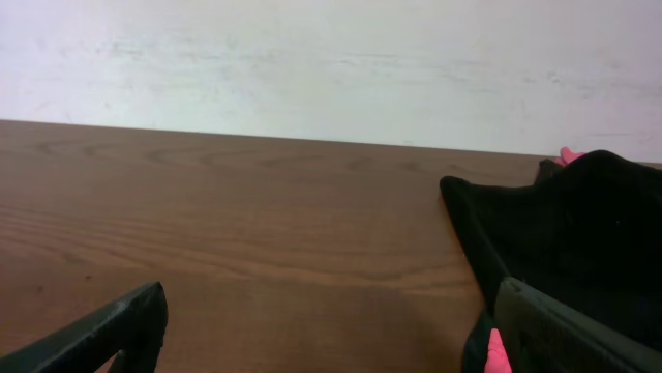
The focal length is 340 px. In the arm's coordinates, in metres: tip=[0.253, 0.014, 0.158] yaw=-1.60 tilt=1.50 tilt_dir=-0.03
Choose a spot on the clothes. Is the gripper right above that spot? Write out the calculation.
Clothes: at (579, 228)
Where the gripper would land: below the image
Error right in the image ~ 0.288 m
Error up in the image ~ 0.247 m
Image right, in the arm's axes = (cos(yaw), sin(yaw)) = (cos(-1.60), sin(-1.60)) = (-0.029, -1.000)
Image up, in the arm's axes = (-sin(yaw), cos(yaw)) = (1.000, -0.029)
Move = error right * image right + error up * image up = 0.288 * (-0.029, -1.000) + 0.247 * (1.000, -0.029) = (0.239, -0.295) m
Target = tip + move = (0.253, 0.014) + (0.239, -0.295) = (0.492, -0.281) m
Distance to move = sqrt(0.239**2 + (-0.295)**2) = 0.380 m
Lined up (within 0.02 m)? 0.380 >= 0.02, so no
